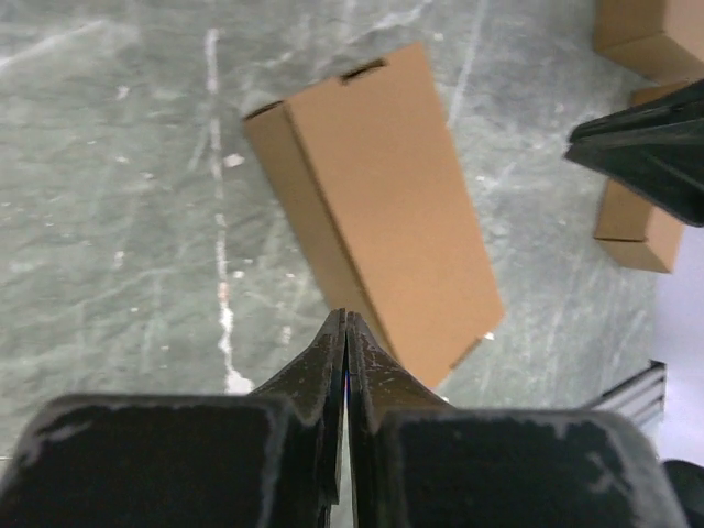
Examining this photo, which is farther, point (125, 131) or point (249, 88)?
point (249, 88)

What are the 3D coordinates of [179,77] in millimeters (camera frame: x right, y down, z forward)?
(-82, -91, 205)

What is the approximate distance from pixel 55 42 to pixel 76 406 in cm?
19.9

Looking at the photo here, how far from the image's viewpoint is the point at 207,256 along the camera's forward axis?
0.728ft

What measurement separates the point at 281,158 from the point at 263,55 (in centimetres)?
6.3

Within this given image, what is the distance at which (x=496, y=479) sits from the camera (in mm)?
34

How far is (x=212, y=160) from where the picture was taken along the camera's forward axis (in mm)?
218

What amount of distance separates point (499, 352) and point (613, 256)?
21.8 centimetres

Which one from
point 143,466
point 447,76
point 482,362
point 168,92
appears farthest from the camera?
point 482,362

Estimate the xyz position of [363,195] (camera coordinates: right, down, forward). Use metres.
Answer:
(0.006, -0.035, 0.211)

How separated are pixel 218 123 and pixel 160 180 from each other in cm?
4.2

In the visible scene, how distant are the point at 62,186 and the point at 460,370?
29.7 cm

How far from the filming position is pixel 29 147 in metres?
0.174

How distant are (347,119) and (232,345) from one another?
0.133 m

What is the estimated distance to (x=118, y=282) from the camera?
0.199 m

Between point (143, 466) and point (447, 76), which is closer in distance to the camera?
point (143, 466)

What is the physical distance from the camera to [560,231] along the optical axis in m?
0.421

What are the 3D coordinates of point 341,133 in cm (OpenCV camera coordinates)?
(-0.4, -6.2, 20.0)

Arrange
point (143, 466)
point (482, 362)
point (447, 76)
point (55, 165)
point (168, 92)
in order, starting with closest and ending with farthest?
1. point (143, 466)
2. point (55, 165)
3. point (168, 92)
4. point (447, 76)
5. point (482, 362)

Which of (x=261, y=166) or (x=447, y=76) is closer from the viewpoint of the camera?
(x=261, y=166)

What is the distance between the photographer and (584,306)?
467 millimetres

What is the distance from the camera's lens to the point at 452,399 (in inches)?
13.79

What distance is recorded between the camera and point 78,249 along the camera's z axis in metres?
0.188
